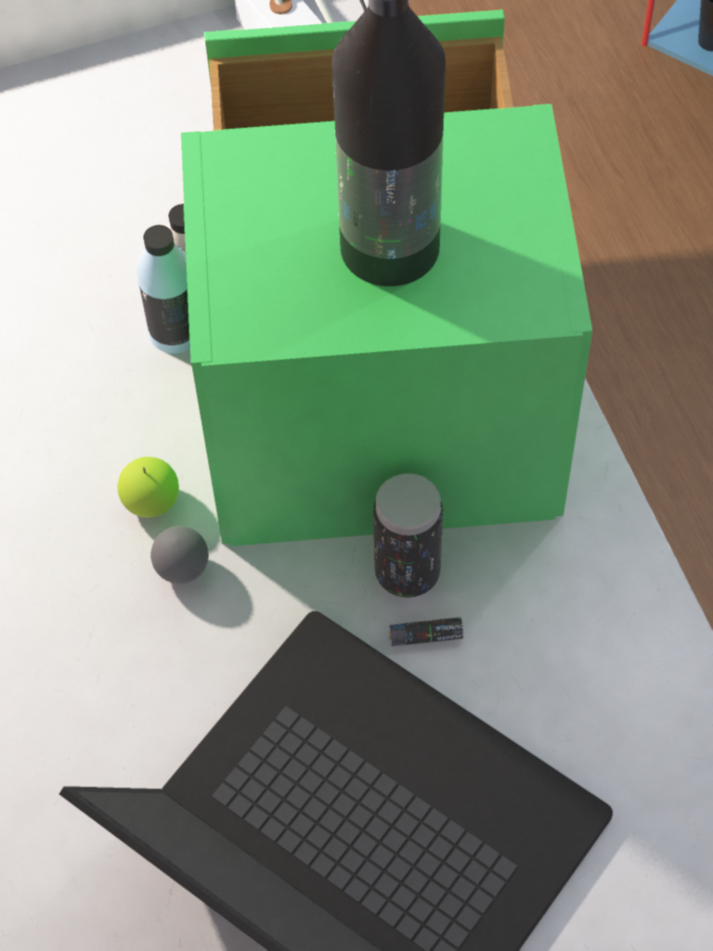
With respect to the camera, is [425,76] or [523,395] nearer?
[425,76]

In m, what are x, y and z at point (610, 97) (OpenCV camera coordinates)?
(0.414, -0.615, 3.022)

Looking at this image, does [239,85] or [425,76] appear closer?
[425,76]

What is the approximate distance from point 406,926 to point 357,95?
2.377 ft

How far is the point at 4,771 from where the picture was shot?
173.4cm

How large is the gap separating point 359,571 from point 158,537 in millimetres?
201

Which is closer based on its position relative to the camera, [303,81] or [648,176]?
[303,81]

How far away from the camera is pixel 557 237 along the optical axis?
1636 mm

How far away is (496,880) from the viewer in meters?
1.658

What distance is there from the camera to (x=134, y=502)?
72.08 inches

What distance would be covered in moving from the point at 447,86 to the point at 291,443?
0.426 meters

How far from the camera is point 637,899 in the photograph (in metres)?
1.660

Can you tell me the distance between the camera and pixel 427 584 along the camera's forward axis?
1801mm

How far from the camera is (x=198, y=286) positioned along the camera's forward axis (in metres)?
1.616

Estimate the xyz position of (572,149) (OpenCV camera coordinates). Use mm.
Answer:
(345, -522, 2969)

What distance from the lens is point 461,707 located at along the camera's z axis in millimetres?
1746

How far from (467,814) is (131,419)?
0.551m
